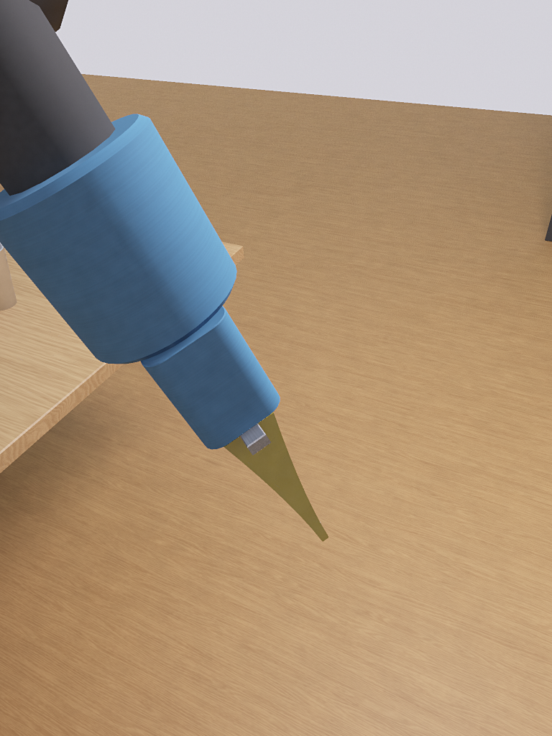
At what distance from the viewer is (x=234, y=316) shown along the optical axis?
90.38 inches

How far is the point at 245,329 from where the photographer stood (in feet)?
7.29

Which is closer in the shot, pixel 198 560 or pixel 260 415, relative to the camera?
pixel 260 415

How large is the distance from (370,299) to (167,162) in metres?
2.20

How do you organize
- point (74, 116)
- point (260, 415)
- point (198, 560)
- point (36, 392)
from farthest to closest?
point (198, 560), point (36, 392), point (260, 415), point (74, 116)

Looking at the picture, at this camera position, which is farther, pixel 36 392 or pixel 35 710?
pixel 35 710

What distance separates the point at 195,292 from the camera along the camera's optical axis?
8.80 inches

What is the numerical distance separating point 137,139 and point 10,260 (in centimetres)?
111.1

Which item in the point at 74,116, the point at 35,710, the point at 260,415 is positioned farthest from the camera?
the point at 35,710

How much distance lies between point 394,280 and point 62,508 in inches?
62.96

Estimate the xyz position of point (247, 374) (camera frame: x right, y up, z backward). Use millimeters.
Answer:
(-12, -3, -243)

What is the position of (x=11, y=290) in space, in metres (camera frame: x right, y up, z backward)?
(-0.469, 0.137, -1.029)

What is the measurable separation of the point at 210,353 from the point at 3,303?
0.92m

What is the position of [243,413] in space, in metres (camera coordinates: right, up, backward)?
(-0.014, -0.020, -0.249)

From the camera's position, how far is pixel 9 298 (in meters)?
1.03

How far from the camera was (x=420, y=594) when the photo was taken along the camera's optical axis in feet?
4.41

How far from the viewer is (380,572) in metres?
1.39

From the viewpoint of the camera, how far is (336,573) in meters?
1.39

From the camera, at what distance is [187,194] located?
0.23 m

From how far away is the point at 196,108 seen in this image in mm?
4784

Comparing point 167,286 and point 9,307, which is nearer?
point 167,286

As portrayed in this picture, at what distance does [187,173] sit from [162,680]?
3.03 m

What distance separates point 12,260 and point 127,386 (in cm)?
83.6
